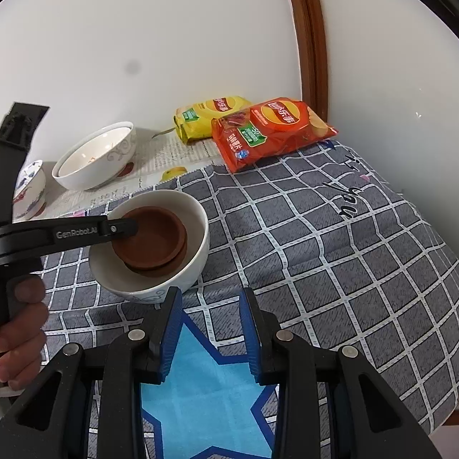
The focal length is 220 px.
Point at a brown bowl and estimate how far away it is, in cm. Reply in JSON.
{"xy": [159, 240], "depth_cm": 21.6}
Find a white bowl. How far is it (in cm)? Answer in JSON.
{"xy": [76, 164], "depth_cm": 41.5}
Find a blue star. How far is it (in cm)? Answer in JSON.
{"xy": [205, 411], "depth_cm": 14.2}
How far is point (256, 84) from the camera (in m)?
0.44
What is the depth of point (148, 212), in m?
0.22
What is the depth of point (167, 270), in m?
0.20
